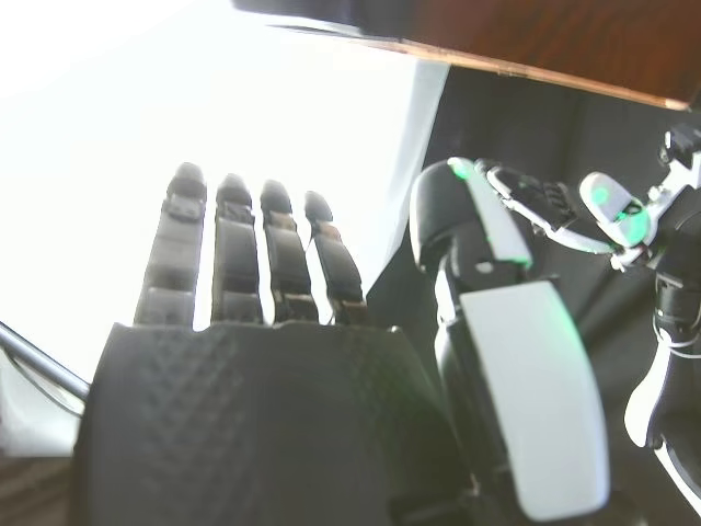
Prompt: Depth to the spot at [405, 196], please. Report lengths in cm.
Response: 45.7 centimetres

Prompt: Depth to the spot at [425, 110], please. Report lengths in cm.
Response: 39.3 centimetres

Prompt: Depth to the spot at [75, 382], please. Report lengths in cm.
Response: 46.6 centimetres

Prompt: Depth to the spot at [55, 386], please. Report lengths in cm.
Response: 46.1 centimetres

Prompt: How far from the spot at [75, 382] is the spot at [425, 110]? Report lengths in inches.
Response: 22.9 inches

